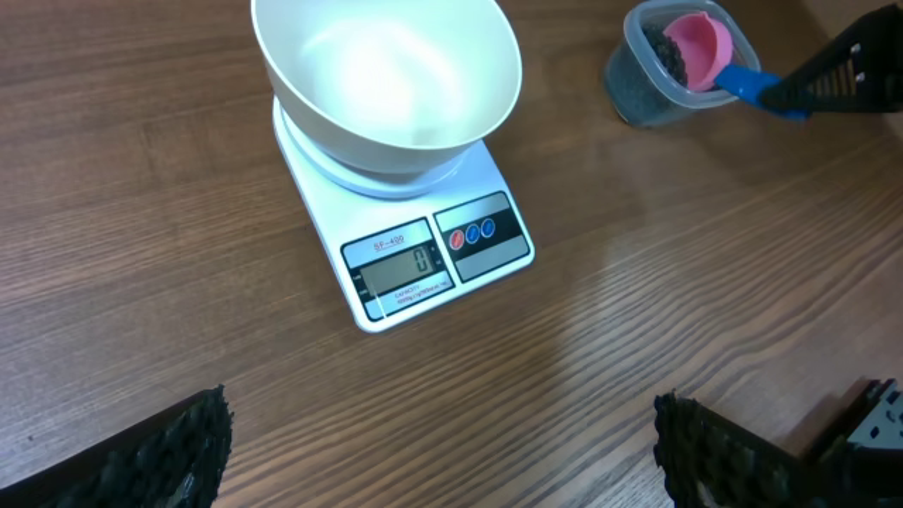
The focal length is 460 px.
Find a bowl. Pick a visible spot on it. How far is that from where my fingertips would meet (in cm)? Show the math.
Where the fingertips would meet: at (447, 417), depth ≈ 9.5 cm
Bowl: at (397, 72), depth ≈ 34.3 cm
Forward = object depth − fingertip depth = 34.3 − 9.5 = 24.8 cm
Right of the fingertips ≈ -4.0 cm
Down from the fingertips ≈ -17.1 cm
Total distance = √(forward² + right² + down²) = √(24.8² + (-4.0)² + (-17.1)²) = 30.4 cm
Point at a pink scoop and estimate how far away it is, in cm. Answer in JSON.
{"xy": [697, 33], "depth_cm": 44.7}
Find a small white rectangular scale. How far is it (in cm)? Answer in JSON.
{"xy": [418, 249], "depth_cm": 32.4}
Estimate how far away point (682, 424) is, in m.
0.091
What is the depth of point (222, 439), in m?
0.093
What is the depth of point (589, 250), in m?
0.406
